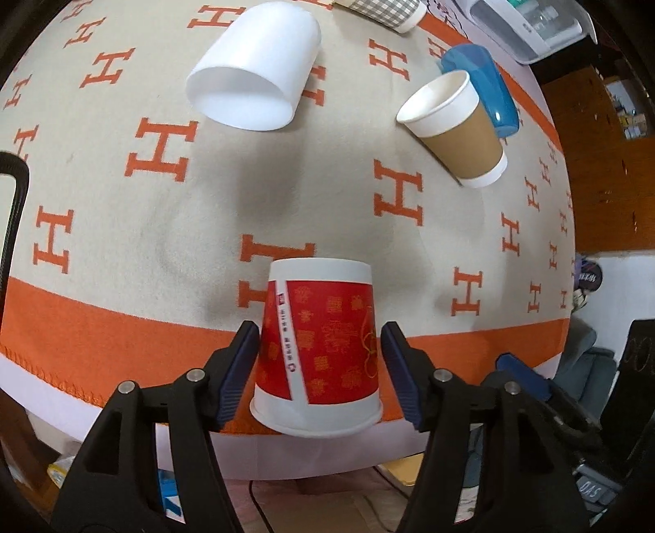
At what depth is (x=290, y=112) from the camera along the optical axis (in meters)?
0.12

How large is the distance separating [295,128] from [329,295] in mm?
123

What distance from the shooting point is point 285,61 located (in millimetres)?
105

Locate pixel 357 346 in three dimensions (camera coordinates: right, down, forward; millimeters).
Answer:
(16, 38, 105)

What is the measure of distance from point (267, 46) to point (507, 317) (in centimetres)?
34.4

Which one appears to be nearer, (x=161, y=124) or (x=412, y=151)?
(x=161, y=124)

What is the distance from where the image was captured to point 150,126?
127 millimetres

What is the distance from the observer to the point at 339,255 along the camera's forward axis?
169 millimetres

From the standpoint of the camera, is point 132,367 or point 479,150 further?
point 479,150

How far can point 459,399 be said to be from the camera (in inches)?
2.47

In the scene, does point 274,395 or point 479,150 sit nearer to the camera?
point 274,395

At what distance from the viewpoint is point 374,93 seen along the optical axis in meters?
0.18

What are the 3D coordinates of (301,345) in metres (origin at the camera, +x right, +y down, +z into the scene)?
(-0.009, 0.036, 0.102)

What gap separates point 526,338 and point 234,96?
427 millimetres

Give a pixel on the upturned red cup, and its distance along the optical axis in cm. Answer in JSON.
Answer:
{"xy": [317, 352], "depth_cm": 10.0}

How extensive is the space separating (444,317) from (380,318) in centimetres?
6.9

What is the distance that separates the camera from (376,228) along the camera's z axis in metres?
0.18

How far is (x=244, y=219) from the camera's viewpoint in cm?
15.0
